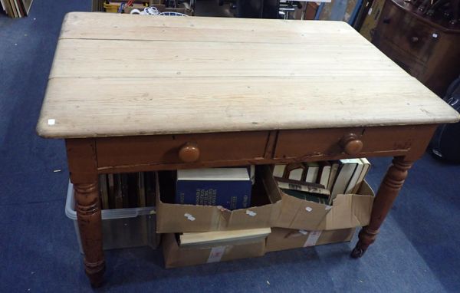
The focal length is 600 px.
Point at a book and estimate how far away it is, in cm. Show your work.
Position in the image: (222, 236)
Edges: (179, 240), (271, 232)
Apparent size = √((271 - 179)² + (240 - 232)²) = 92 px
Real size ≈ 33.7 cm
Depth = focal length · real size / apparent size = 600 · 33.7 / 92 = 219.8 cm
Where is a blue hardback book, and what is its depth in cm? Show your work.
Position in the image: (214, 187)
Edges: (175, 186), (251, 188)
Apparent size = √((251 - 175)² + (188 - 186)²) = 76 px
Real size ≈ 26.5 cm
Depth = focal length · real size / apparent size = 600 · 26.5 / 76 = 209.2 cm
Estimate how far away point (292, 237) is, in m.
2.43
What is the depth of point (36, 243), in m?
2.38
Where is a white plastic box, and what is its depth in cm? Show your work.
Position in the image: (119, 225)
Edges: (65, 211), (156, 235)
Apparent size = √((156 - 65)² + (235 - 211)²) = 94 px
Real size ≈ 36.7 cm
Depth = focal length · real size / apparent size = 600 · 36.7 / 94 = 234.3 cm
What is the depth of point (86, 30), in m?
2.14
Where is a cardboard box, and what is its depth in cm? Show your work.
Position in the image: (218, 214)
Edges: (156, 215), (279, 203)
Apparent size = √((279 - 156)² + (215 - 203)²) = 124 px
Real size ≈ 44.5 cm
Depth = focal length · real size / apparent size = 600 · 44.5 / 124 = 215.3 cm
